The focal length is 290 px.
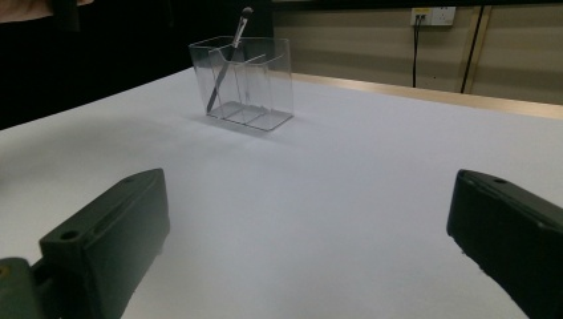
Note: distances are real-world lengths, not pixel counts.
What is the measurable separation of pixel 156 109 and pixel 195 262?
34.2 cm

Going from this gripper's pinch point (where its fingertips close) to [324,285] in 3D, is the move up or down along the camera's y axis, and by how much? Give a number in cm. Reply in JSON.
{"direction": "down", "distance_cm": 7.3}

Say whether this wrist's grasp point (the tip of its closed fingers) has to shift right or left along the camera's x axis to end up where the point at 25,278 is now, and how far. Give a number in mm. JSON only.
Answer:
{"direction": "left", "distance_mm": 52}

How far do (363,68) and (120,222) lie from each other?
160.9 centimetres

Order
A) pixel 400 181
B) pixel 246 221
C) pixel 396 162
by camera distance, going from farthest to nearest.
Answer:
pixel 396 162 > pixel 400 181 > pixel 246 221

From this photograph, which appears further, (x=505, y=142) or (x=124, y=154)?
(x=124, y=154)

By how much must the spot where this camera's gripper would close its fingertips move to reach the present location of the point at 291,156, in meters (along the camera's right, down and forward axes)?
(0.002, -0.009, 0.200)

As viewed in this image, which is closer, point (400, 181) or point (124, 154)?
point (400, 181)

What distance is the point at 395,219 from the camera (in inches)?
8.67

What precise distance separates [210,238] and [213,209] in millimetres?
35

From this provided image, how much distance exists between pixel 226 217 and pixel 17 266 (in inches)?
7.66

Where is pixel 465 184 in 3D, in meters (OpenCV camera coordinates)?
(0.052, 0.007, 0.081)

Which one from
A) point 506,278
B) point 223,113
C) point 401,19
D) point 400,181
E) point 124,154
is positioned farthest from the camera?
point 401,19

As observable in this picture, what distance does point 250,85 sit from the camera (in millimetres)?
342

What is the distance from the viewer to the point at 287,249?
0.208m

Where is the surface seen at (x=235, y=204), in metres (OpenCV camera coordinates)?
(-0.040, 0.040, 0.256)

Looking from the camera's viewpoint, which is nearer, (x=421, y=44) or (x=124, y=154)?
(x=124, y=154)

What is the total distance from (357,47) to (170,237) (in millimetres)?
1487

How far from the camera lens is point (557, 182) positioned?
0.234m

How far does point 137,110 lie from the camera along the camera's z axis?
0.480 meters

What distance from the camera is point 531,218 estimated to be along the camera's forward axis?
0.062 metres

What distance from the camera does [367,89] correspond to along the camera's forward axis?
0.513m

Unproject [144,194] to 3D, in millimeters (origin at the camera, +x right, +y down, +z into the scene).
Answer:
(-35, 9, 74)

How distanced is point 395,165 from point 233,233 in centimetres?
16.5

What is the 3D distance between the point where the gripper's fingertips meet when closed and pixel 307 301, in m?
0.100

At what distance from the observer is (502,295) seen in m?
0.163

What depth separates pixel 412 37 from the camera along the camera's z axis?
1.322 m
